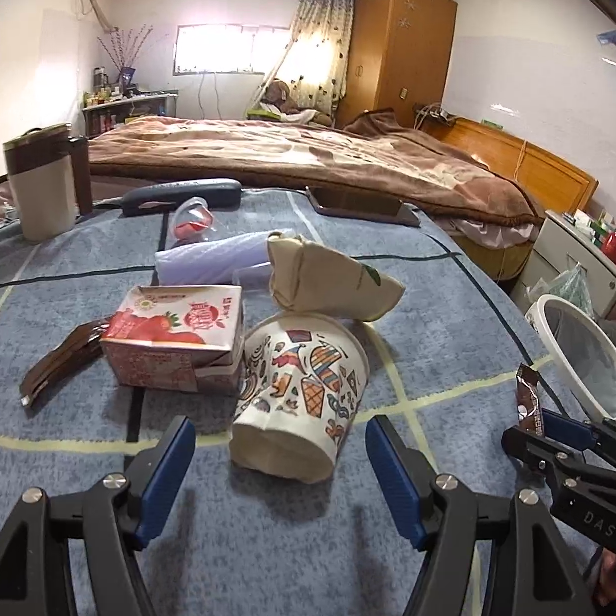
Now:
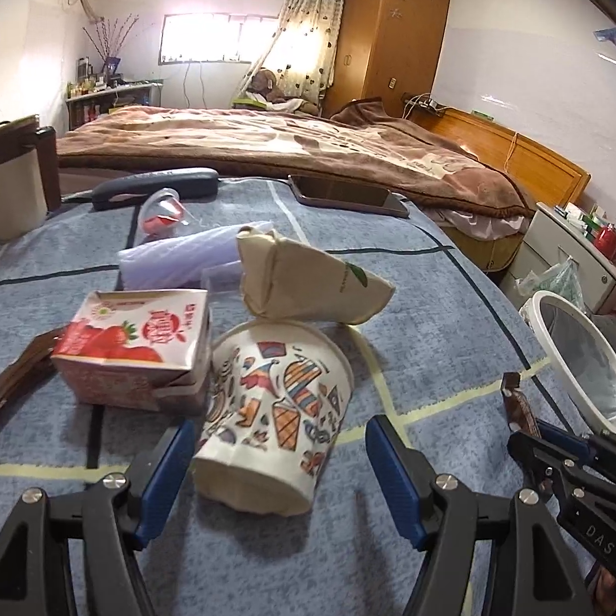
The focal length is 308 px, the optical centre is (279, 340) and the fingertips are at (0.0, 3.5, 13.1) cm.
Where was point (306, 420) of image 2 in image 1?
[329, 394]
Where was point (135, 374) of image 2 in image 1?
[180, 354]
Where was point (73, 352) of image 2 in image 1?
[121, 336]
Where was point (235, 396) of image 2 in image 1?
[267, 376]
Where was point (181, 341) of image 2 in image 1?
[221, 328]
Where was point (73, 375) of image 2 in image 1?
[119, 357]
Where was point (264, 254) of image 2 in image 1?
[292, 255]
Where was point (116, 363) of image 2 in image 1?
[163, 345]
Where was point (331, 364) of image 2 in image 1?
[349, 351]
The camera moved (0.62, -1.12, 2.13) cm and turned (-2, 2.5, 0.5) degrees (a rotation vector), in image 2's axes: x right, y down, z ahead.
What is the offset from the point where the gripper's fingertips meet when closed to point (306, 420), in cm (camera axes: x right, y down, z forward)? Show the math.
In image 1: (329, 394)
Lens distortion: small
Without the rotation = (329, 394) rotated by (2, -2.5, -0.5) degrees = (315, 382)
Parallax in y = 382 - 420 = -38 px
Pixels from centre = 382 - 340 = 42 px
Depth = (focal length * move down - pixels from centre * move ahead) / parallax = (308 * (-1.12) - 42 * 2.13) / (-38) = (-344.96 - 89.46) / (-38) = -434.42 / (-38) = 11.4 cm
Right of the camera = (x - centre x) * depth / focal length = (306 - 279) * 11.4 / 308 = 1.0 cm
Down from the camera = (y - centre y) * depth / focal length = (420 - 340) * 11.4 / 308 = 3.0 cm
Offset = (right, down, depth) - fingertips = (1.0, 3.0, 11.4) - (0.0, 3.5, 13.1) = (1.0, -0.5, -1.7) cm
Between the fingers? yes
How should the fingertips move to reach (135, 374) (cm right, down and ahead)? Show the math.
In image 1: (180, 354)
Lens distortion: too large to triangulate
Depth ≈ 11.5 cm
Right of the camera ≈ -5.8 cm
Down from the camera ≈ 1.4 cm
Offset = (right, down, depth) - fingertips = (-5.8, 1.4, 11.5) - (0.0, 3.5, 13.1) = (-5.8, -2.1, -1.6) cm
Between the fingers? no
